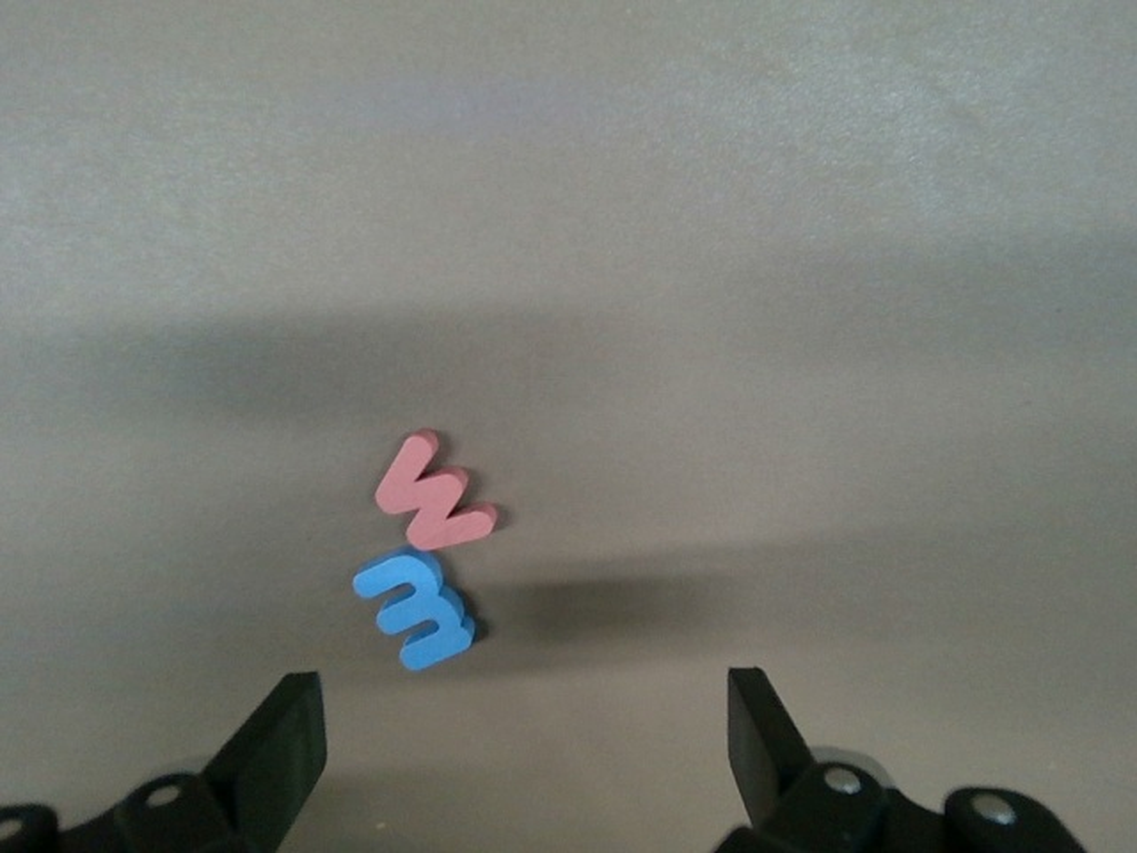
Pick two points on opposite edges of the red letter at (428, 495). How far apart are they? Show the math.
Actual size: about 3.2 cm
Opposite edges: (396, 455), (465, 541)
Size in the image = sqrt((465 - 396)^2 + (541 - 455)^2) = 110 px
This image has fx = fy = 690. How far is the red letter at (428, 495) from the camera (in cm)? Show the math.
Depth = focal length * actual size / size in the image = 690 * 3.2 / 110 = 20.1 cm
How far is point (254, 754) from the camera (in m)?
0.116
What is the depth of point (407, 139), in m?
0.178
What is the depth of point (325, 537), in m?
0.208
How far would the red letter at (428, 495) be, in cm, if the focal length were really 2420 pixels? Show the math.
Depth = focal length * actual size / size in the image = 2420 * 3.2 / 110 = 70.4 cm
